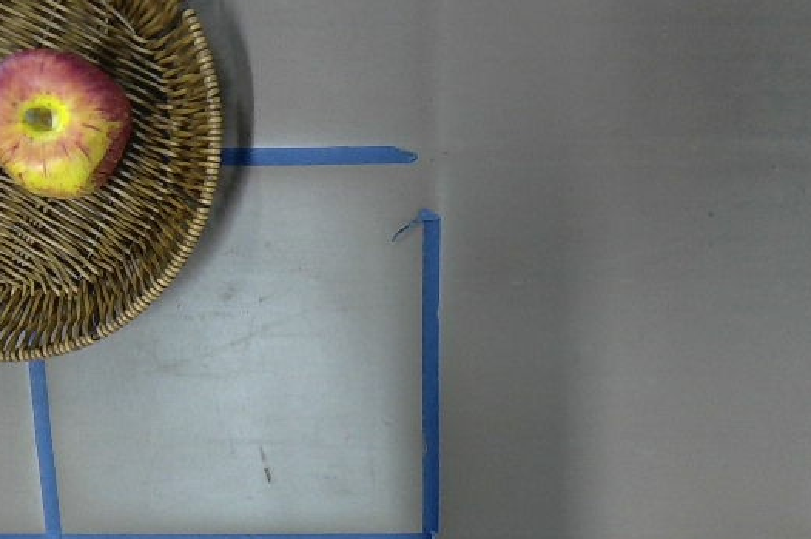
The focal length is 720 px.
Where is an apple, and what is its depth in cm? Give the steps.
Location: (54, 119)
Edge pixels: (14, 177), (90, 63)
Apparent size = √((90 - 14)² + (177 - 63)²) = 137 px
Real size ≈ 6.5 cm
Distance = focal length · real size / apparent size = 720 · 6.5 / 137 = 34.2 cm
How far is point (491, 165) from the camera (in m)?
0.404
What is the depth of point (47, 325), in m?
0.399
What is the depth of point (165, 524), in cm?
45.2
